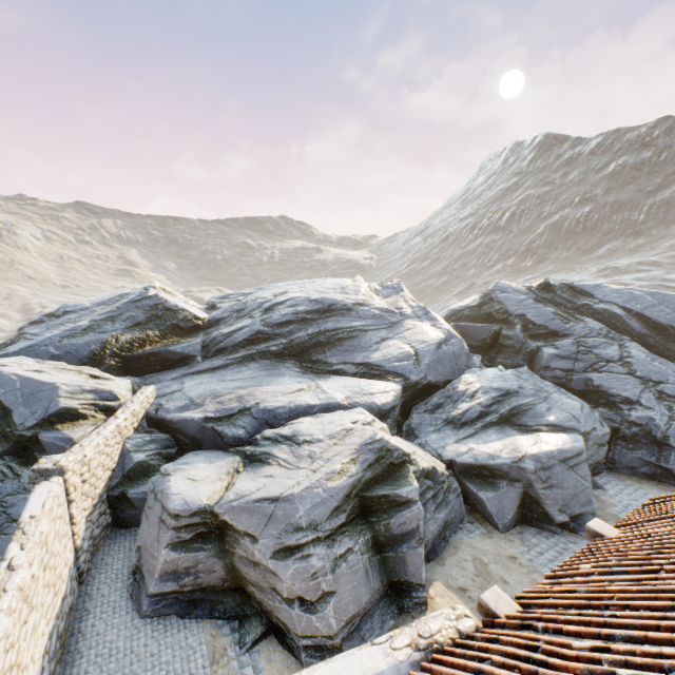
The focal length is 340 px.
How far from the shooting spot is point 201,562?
7.68 m

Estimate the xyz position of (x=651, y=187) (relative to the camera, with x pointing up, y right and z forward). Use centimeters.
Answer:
(3081, 6432, 6919)

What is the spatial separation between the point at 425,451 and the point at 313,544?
19.8 ft

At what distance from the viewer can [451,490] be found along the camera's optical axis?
10.7 metres

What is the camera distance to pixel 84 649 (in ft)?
22.8

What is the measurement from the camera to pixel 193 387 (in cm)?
1401

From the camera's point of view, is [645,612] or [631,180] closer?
[645,612]

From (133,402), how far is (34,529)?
20.7 feet

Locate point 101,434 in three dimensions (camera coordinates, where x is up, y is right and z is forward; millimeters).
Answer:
(-2817, -6881, 9852)

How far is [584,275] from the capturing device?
171 ft

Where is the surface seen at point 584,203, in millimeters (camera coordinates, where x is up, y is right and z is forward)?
(30082, 55327, 75500)

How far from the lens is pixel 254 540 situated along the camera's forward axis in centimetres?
704

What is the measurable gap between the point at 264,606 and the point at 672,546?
7426mm

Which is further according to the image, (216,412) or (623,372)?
(623,372)

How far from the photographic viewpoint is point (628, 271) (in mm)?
48812

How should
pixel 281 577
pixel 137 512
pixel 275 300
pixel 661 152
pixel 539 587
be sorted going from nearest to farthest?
pixel 539 587 → pixel 281 577 → pixel 137 512 → pixel 275 300 → pixel 661 152

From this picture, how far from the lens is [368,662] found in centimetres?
415

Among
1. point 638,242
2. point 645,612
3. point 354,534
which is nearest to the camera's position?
point 645,612

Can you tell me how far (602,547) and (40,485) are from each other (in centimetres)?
1093

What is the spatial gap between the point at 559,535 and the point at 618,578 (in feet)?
23.5

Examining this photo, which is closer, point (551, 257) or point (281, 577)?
point (281, 577)

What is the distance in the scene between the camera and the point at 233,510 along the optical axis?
7.41 m

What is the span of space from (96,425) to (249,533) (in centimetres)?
717
